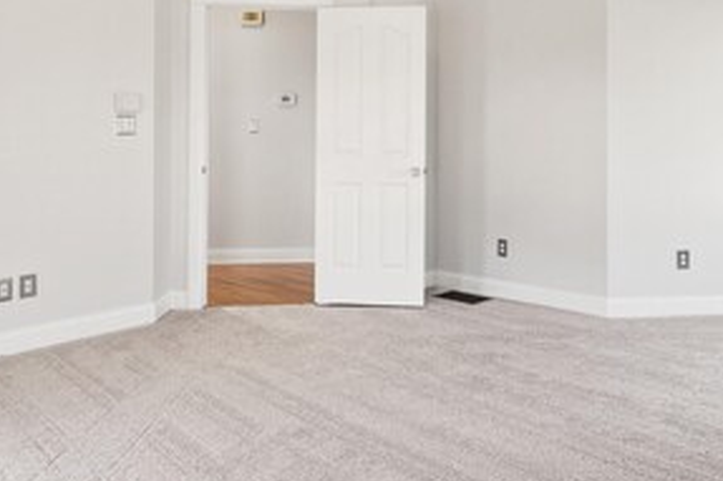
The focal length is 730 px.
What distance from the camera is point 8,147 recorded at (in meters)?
4.02

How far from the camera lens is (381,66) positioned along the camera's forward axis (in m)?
4.68

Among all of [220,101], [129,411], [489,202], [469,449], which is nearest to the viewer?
[469,449]

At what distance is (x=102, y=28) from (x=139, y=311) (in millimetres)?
1649

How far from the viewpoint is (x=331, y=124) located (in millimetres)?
4806

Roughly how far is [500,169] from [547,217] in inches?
19.1

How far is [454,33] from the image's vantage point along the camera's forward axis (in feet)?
16.4

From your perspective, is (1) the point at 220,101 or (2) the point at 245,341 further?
(1) the point at 220,101

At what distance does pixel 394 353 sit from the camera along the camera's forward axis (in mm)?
3885

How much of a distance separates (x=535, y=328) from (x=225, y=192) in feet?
10.9

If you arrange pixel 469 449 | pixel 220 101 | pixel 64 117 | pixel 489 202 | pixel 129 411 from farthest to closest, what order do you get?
pixel 220 101 > pixel 489 202 > pixel 64 117 > pixel 129 411 > pixel 469 449

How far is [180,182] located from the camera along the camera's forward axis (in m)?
4.81

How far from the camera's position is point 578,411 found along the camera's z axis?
119 inches

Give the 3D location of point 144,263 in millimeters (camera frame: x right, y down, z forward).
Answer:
(-1255, 100, 4634)

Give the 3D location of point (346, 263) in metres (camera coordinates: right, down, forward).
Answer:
(-0.07, 0.12, 4.89)

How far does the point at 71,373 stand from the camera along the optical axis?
3.82 meters

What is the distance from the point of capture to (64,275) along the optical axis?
433 cm

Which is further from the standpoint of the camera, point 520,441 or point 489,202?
point 489,202

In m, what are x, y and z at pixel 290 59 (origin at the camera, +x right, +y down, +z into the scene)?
(-0.60, -1.60, 6.35)

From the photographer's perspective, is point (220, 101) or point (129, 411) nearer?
point (129, 411)

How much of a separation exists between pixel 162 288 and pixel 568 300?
8.31 feet

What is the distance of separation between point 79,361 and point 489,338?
209cm

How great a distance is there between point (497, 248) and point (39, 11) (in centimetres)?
308
